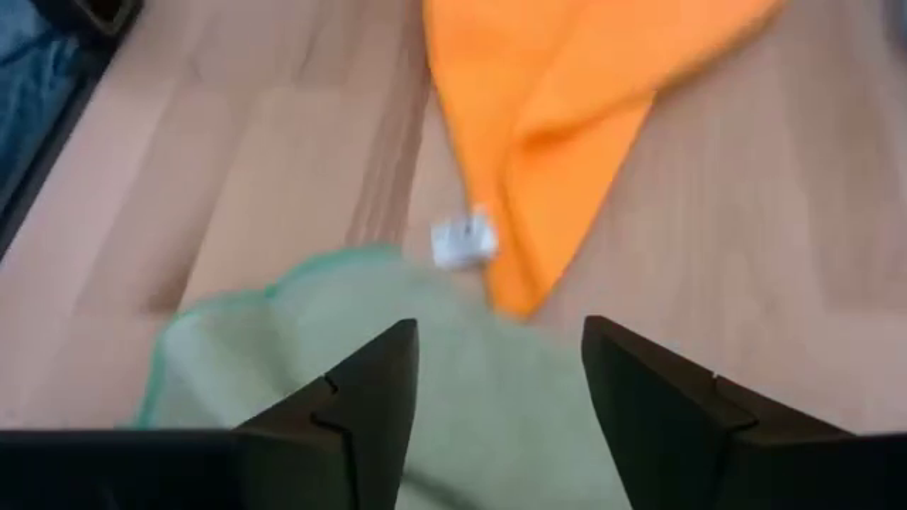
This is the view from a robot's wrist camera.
Which lies at a smaller distance from the gripper's fingertips, the white tag or the bright green towel at (508, 446)?
The bright green towel.
In image coordinates, must the bright green towel at (508, 446) move up or down to reach the orange towel at (553, 68)?
Up.
Which way should the gripper move sideways to line up with the orange towel at (553, 68), left or right?
Right.
Does a forward move of 100 mm leave the gripper's fingertips short of the orange towel at (553, 68)?
Yep.
